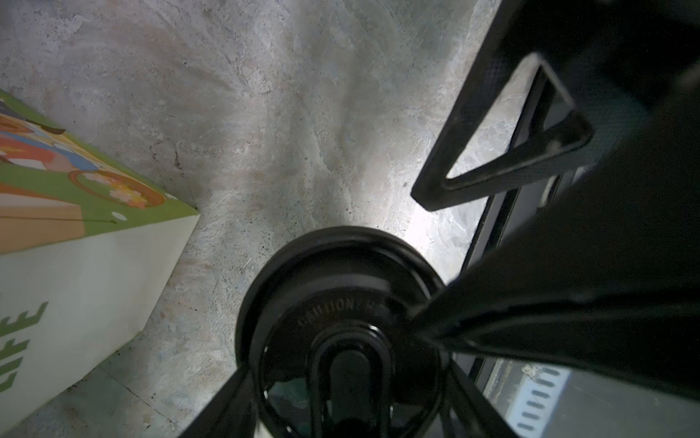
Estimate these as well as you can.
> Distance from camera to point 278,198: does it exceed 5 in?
yep
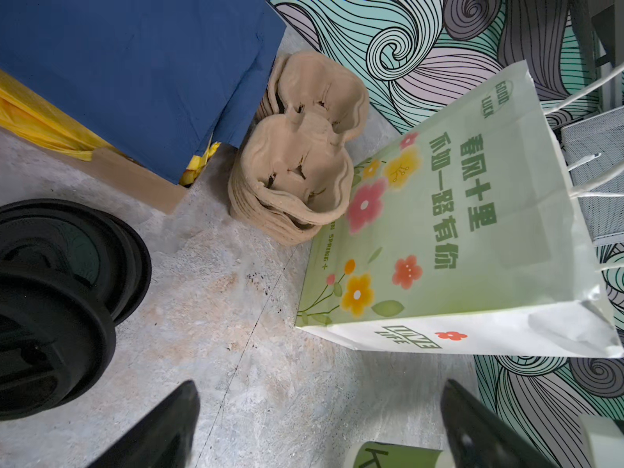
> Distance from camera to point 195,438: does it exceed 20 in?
nope
